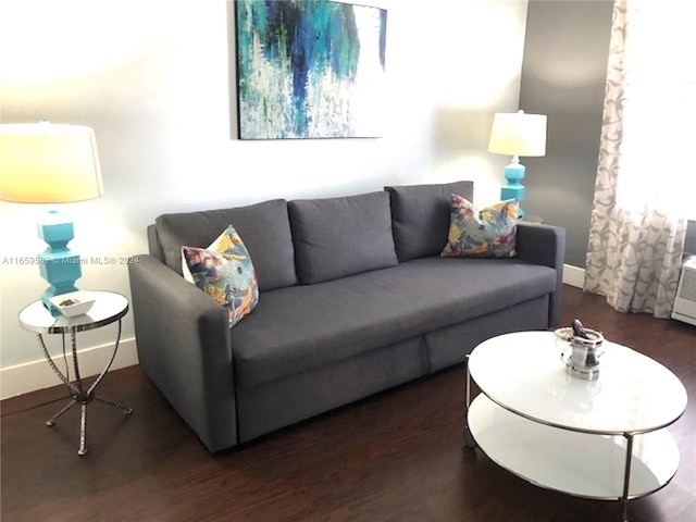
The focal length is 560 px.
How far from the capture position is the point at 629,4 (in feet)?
11.9

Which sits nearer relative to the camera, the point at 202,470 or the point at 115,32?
the point at 202,470

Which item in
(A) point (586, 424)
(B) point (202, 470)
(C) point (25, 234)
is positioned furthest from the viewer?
(C) point (25, 234)

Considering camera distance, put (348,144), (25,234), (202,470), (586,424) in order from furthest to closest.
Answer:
(348,144), (25,234), (202,470), (586,424)

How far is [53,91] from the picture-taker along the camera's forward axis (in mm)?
2439

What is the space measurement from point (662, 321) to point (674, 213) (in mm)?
705

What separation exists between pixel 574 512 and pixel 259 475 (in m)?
1.13

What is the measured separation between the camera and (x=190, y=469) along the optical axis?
6.96 feet

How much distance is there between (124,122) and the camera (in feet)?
8.72

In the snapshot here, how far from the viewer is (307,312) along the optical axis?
8.20ft

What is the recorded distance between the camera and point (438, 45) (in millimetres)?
3816

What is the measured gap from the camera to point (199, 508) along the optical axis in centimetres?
193

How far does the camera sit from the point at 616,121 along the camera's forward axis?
381 centimetres

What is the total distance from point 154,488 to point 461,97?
10.6 feet

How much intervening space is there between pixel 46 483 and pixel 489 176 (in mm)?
3597

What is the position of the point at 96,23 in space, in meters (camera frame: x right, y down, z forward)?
(-1.11, -1.05, 2.48)

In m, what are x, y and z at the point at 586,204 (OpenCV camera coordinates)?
(1.78, -0.42, 4.19)

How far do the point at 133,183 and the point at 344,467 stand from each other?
1.67m

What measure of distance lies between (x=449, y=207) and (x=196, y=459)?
6.93ft

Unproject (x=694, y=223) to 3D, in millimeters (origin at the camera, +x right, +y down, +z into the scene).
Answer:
(2252, -244, 3646)

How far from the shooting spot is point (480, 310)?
2.86 m

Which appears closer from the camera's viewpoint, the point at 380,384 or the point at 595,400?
the point at 595,400

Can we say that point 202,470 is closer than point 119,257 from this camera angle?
Yes
